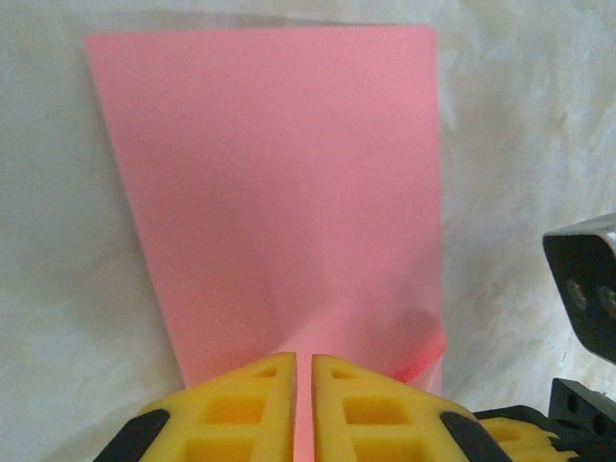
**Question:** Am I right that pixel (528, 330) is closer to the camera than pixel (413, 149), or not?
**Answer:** No.

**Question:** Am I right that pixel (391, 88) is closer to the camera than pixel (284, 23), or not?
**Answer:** No.

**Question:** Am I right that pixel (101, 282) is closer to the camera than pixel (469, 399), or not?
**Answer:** Yes.

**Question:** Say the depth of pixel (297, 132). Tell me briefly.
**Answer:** Close to 3.8in.

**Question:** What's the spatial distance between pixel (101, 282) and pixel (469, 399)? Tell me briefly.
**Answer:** 6.8in or so.

